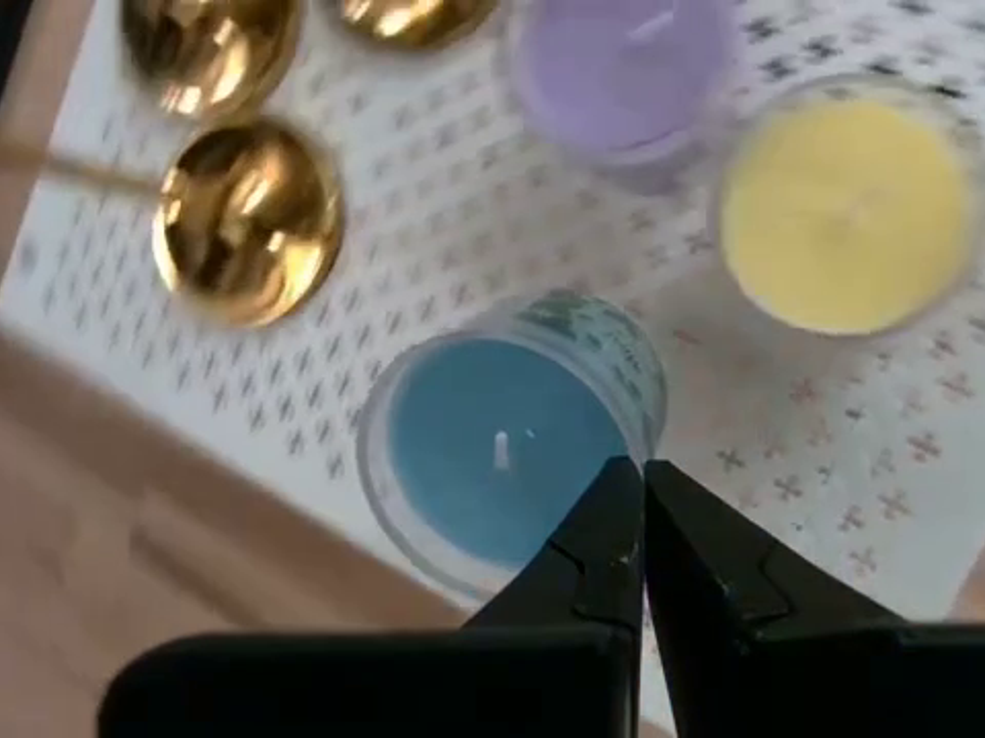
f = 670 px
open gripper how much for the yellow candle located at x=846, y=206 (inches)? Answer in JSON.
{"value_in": 1.9}

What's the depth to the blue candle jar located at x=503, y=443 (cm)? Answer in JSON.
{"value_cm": 10.8}

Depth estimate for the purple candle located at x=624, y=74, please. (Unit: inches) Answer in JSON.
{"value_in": 5.7}

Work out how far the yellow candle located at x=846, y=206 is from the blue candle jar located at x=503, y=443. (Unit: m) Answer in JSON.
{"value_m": 0.081}

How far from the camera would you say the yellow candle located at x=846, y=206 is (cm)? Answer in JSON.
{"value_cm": 13.0}

